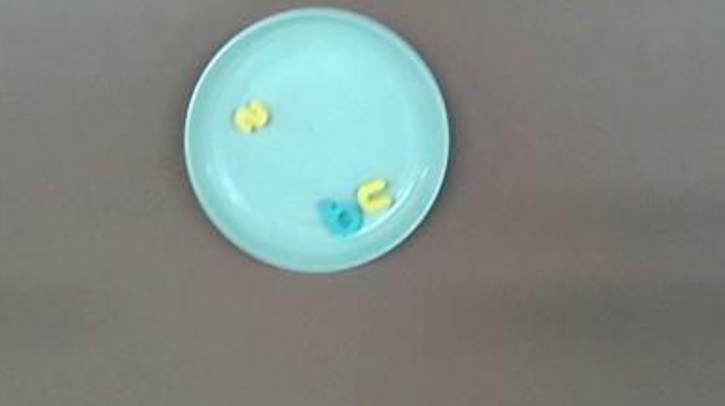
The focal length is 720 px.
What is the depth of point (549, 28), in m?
0.55
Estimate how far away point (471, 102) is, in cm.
56.3
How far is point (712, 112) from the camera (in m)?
0.57
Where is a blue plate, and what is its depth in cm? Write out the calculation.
Pixel: (314, 104)
Endpoints: (186, 140), (447, 140)
Apparent size = 447 - 186 = 261 px
True size ~ 19.9 cm
Distance = focal length * true size / apparent size = 720 * 19.9 / 261 = 54.9 cm
